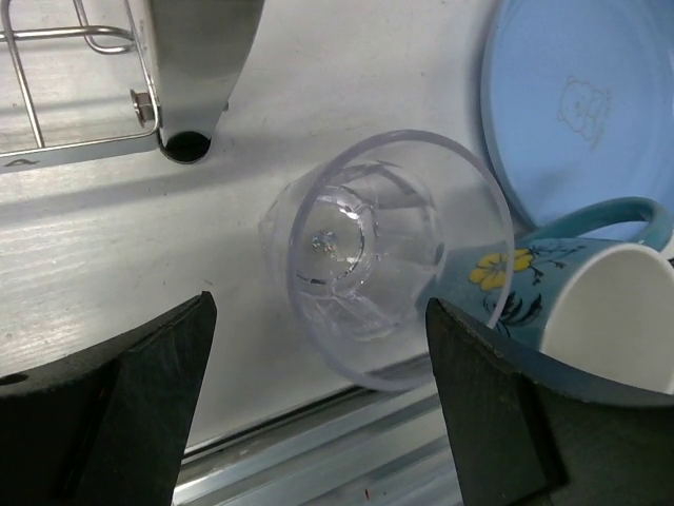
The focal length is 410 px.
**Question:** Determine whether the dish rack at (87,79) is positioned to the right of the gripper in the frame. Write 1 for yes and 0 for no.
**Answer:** 0

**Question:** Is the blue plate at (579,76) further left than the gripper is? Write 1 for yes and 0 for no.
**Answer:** 0

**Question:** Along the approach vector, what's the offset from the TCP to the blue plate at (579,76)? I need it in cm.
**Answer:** 17.6 cm forward.

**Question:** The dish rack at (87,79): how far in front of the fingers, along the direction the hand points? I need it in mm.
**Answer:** 82 mm from the fingertips.

